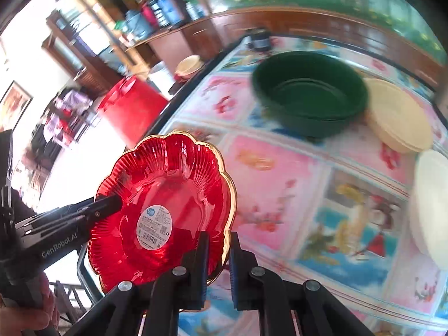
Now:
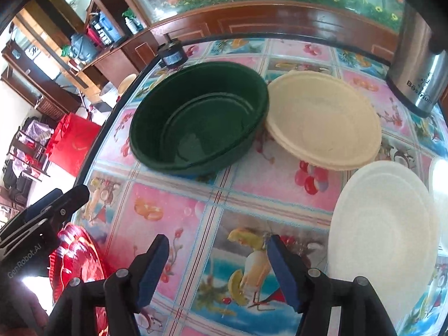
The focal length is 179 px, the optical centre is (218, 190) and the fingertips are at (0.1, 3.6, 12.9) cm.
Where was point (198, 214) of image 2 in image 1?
[310, 168]
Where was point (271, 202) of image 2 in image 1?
[366, 168]
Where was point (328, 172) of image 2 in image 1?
[399, 156]
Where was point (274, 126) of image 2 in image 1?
[376, 112]
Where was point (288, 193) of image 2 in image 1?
[376, 164]
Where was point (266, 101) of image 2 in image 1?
[367, 94]
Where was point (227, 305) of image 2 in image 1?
[332, 254]
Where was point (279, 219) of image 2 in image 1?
[373, 182]
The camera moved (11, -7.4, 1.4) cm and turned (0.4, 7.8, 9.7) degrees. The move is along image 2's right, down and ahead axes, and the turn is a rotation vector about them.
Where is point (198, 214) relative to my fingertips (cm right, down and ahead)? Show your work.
In image 1: (310, 168)
Lens distortion: too large to triangulate
Depth by eye ≈ 21.4 cm
Right of the camera = (x - centre x) × depth / focal length = (198 - 218) × 21.4 / 179 = -2.4 cm
Down from the camera = (y - centre y) × depth / focal length = (214 - 190) × 21.4 / 179 = 2.9 cm
From the fingertips = (right, down, depth) - fingertips = (-2.4, 2.9, 21.4) - (0.1, 3.6, 12.9) = (-2.5, -0.7, 8.5) cm
If I closed now, would that point be between the fingertips? no
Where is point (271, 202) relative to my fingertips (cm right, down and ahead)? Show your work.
In image 1: (366, 168)
Lens distortion: too large to triangulate
Depth by eye ≈ 19.4 cm
Right of the camera ≈ 6.0 cm
Down from the camera ≈ 1.3 cm
From the fingertips = (right, down, depth) - fingertips = (6.0, 1.3, 19.4) - (0.1, 3.6, 12.9) = (5.9, -2.3, 6.5) cm
If I closed now, would that point be between the fingertips? no
